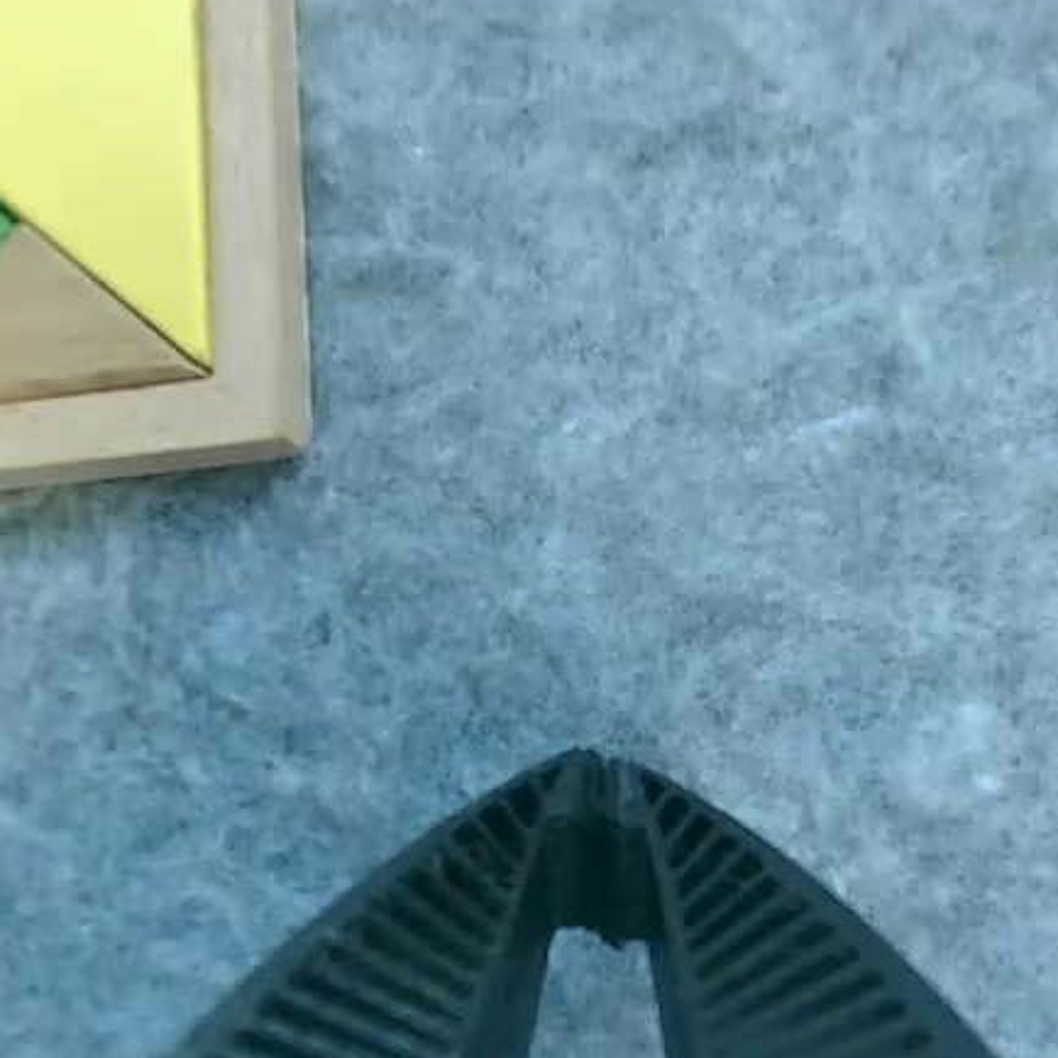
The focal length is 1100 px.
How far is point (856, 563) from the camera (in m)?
0.138
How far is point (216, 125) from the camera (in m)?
0.148
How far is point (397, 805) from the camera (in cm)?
13.9
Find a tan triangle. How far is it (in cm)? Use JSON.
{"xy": [10, 343], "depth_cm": 14.5}
